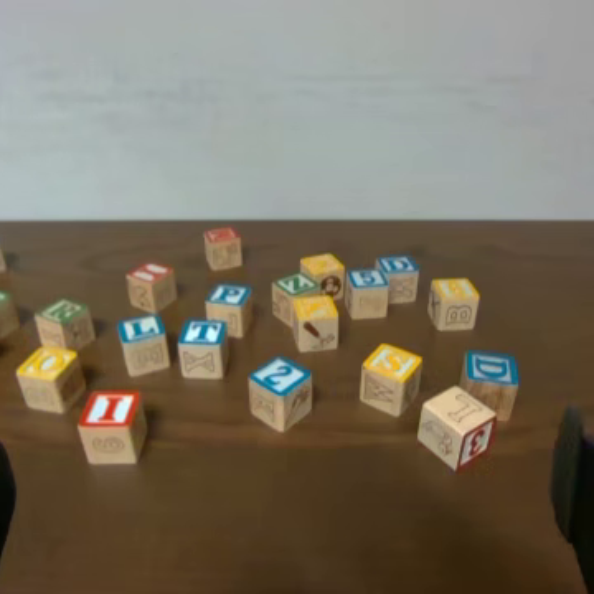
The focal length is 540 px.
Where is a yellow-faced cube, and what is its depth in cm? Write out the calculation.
Location: (391, 370)
Edge pixels: (378, 408), (402, 350)
Span in the image = √((402 − 378)² + (408 − 350)²) = 63 px
Real span ≈ 4.1 cm
Depth = focal length × real span ÷ span in the image = 540 × 4.1 ÷ 63 = 35.1 cm
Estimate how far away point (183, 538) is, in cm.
27.5
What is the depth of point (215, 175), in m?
0.604
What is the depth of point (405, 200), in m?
0.612
